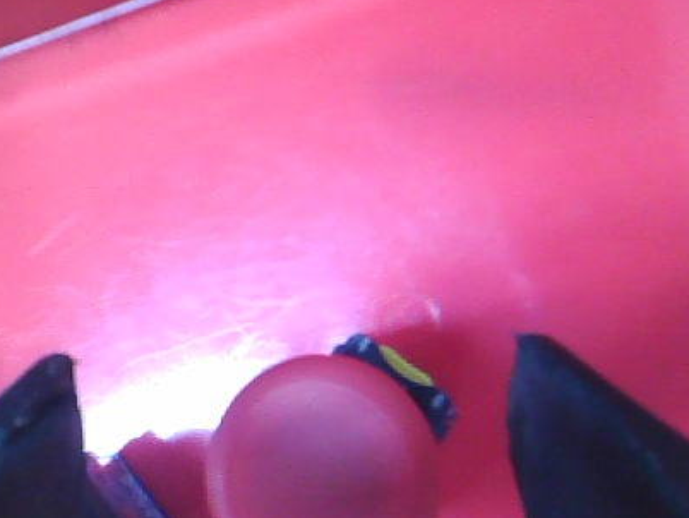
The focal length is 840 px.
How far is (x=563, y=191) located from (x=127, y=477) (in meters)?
0.131

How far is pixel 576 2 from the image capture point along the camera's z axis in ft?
0.728

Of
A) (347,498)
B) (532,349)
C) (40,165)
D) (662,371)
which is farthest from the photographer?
(40,165)

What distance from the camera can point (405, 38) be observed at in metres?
0.226

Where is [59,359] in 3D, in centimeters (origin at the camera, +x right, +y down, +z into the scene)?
(-3.8, 1.3, 11.1)

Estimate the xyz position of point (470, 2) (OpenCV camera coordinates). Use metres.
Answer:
(0.034, -0.069, 0.225)

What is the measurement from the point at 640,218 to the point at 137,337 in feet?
0.430

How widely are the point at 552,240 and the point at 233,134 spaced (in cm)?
8.8

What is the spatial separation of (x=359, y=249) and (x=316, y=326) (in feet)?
0.074

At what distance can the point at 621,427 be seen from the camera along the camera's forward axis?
9.2 cm

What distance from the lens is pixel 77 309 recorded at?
0.226 meters

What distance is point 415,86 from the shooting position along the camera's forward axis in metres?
0.224

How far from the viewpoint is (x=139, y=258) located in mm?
226

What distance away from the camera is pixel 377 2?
22.7 centimetres

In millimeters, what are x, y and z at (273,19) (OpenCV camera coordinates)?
(-20, -66, 229)

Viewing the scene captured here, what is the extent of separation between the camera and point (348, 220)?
0.221 meters

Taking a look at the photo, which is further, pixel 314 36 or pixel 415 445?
pixel 314 36

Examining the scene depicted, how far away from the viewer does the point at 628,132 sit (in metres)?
0.217

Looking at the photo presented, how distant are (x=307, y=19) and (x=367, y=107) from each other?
0.100 ft

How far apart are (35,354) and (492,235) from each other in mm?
125

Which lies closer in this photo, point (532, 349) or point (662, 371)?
point (532, 349)

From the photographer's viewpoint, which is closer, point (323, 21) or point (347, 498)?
point (347, 498)

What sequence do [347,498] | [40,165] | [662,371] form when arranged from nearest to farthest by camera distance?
[347,498]
[662,371]
[40,165]
